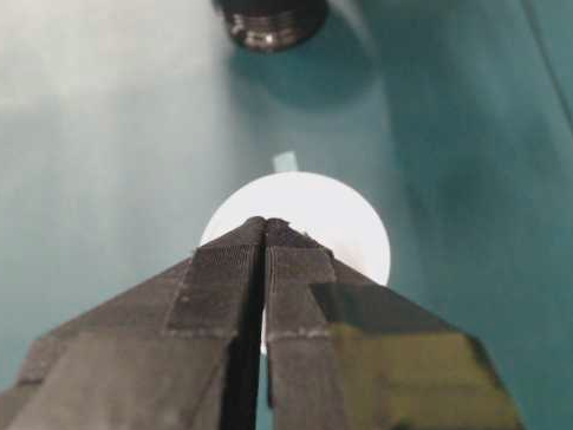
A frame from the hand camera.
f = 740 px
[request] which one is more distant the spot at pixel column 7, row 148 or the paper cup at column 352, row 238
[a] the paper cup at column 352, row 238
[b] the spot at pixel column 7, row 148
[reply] b
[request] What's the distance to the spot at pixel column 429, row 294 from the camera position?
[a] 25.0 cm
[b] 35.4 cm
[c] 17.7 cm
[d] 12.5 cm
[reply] b
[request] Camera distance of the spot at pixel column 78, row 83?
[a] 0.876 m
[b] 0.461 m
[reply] b
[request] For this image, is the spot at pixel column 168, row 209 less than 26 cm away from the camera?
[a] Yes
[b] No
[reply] b
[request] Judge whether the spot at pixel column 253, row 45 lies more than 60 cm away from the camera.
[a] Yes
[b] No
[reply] b
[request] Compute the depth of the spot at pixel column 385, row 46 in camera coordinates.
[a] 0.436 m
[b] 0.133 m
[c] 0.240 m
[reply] a
